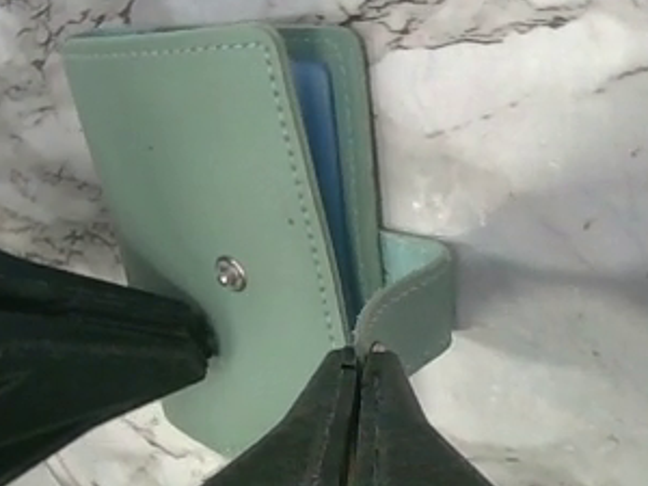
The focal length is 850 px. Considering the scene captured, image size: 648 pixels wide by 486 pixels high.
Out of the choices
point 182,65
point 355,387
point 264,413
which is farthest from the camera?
point 264,413

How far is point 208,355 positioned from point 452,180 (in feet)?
0.26

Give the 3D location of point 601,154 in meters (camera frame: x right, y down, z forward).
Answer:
(0.049, -0.016, 0.145)

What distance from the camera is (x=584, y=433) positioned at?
16.9 cm

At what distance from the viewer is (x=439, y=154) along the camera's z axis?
0.546 ft

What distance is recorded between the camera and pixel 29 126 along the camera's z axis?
25.1 centimetres

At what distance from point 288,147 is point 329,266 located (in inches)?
0.99

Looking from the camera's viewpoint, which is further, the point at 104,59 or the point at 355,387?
the point at 104,59

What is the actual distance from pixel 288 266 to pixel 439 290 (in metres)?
0.03

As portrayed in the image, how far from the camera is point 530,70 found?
148 mm

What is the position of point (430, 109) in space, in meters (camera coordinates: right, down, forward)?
(0.021, -0.026, 0.164)

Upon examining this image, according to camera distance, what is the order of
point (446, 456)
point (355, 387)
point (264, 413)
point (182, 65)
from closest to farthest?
1. point (446, 456)
2. point (355, 387)
3. point (182, 65)
4. point (264, 413)

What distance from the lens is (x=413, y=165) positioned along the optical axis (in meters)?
0.17

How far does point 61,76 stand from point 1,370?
0.09 meters

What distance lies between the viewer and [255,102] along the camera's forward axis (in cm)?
16.4

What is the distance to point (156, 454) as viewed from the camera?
0.28m

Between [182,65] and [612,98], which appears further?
[182,65]

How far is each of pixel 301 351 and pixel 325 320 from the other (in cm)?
1.2

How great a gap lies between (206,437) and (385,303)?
3.75 inches

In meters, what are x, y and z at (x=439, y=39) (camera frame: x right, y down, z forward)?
(0.022, -0.038, 0.157)

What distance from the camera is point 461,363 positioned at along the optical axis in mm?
182

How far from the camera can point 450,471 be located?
0.290 feet

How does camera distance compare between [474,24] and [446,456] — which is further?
[474,24]
